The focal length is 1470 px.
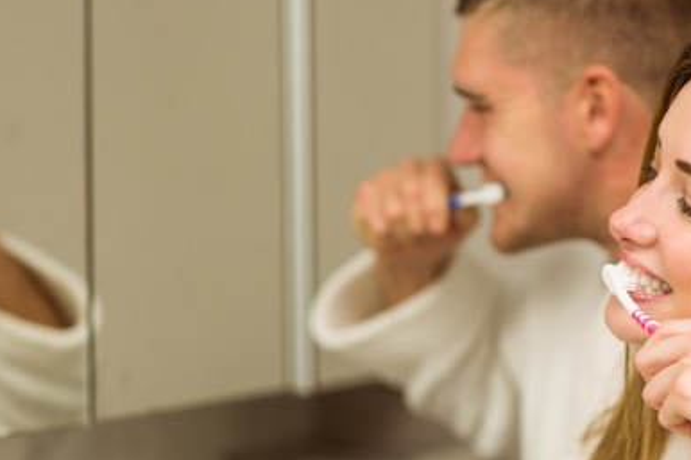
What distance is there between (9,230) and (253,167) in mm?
391

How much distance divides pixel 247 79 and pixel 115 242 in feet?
0.97

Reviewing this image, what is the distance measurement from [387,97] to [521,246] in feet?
1.16

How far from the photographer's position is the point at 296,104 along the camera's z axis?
5.65 ft

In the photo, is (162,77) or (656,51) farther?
(162,77)

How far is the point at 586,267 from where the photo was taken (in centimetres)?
140

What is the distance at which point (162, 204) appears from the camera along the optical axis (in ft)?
5.06

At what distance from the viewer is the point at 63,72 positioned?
139cm

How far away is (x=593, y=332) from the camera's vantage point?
4.43 ft

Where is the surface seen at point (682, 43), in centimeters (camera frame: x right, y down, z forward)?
(29, -16, 129)

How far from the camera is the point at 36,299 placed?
1.37 metres

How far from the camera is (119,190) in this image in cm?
147

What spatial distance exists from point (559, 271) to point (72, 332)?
480 millimetres

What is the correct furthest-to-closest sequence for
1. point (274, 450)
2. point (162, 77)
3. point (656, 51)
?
point (274, 450) > point (162, 77) > point (656, 51)

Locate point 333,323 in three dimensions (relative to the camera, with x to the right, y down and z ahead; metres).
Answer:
(-0.01, 0.10, 1.58)

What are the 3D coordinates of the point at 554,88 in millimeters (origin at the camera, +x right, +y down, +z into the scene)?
(188, -127, 1329)

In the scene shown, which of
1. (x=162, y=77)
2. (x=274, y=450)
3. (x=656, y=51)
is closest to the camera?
(x=656, y=51)

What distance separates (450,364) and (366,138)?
0.29 meters

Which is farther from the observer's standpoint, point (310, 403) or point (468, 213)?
point (310, 403)

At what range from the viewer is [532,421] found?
145cm

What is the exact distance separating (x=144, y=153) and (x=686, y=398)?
72 centimetres

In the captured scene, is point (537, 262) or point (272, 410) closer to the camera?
point (537, 262)

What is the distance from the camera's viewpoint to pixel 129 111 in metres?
1.49
